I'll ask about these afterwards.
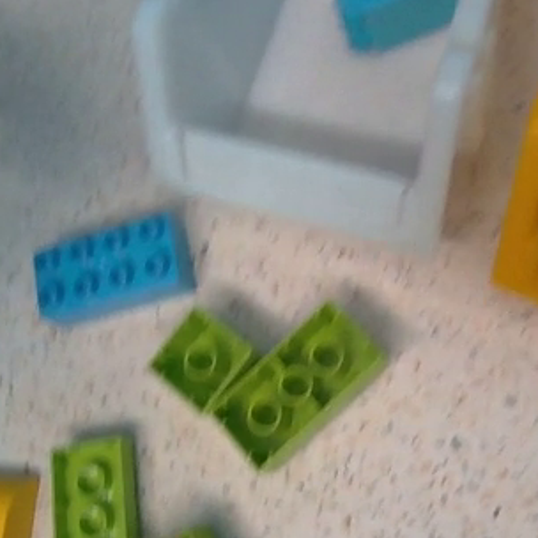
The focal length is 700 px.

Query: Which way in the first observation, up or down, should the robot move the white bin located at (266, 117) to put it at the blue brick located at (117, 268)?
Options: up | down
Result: down
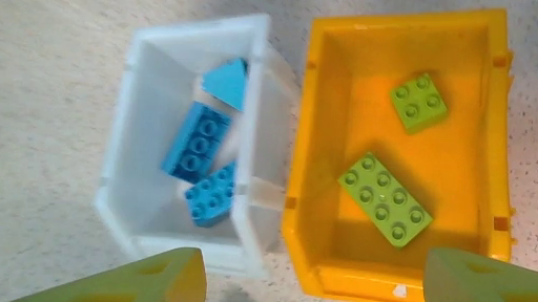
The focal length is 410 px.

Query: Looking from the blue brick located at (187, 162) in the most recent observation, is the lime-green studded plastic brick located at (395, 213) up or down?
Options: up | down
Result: down
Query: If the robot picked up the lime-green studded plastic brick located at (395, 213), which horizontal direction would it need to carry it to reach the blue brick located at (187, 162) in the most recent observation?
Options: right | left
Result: left
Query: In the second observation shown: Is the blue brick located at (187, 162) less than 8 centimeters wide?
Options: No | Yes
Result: Yes
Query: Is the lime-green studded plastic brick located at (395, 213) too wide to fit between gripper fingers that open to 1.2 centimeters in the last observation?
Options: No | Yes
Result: Yes
